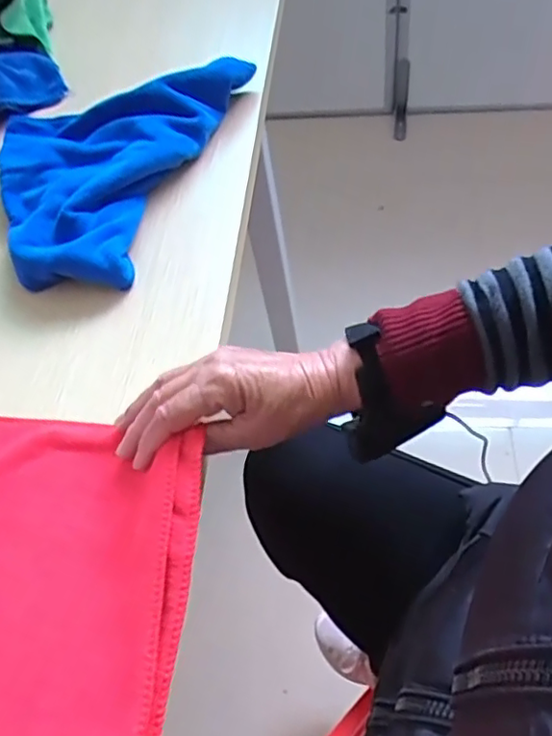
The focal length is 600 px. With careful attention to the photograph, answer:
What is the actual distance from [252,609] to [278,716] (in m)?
0.175

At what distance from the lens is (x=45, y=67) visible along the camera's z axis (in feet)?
2.562

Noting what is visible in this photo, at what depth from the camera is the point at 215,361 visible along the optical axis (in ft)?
1.235

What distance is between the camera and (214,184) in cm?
61.7

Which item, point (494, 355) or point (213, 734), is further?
point (213, 734)

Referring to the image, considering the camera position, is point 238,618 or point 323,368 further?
point 238,618

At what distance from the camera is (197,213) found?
580 millimetres

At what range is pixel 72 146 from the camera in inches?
24.72

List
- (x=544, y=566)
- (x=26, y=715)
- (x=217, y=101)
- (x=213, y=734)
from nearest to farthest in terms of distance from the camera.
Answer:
(x=544, y=566) → (x=26, y=715) → (x=217, y=101) → (x=213, y=734)

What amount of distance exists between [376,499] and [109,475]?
26.0cm

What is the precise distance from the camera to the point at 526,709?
16.0 centimetres

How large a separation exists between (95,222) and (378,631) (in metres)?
0.492

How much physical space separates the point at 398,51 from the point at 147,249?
197.5cm

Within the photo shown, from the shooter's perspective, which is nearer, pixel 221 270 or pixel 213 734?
pixel 221 270

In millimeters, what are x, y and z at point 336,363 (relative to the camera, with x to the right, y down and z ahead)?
(38, -3, 380)

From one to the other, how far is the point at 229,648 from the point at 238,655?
20mm

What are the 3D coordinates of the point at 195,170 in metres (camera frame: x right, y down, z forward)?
(-0.084, -0.207, 0.635)

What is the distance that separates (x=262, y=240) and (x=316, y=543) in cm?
66.0

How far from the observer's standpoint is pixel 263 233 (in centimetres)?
108.7

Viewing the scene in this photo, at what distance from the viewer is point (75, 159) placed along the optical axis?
61.9cm

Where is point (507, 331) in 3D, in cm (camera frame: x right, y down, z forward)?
(13.8, -2.2, 35.4)

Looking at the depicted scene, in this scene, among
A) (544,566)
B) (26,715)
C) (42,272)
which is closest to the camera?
(544,566)

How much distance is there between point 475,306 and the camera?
0.358 m
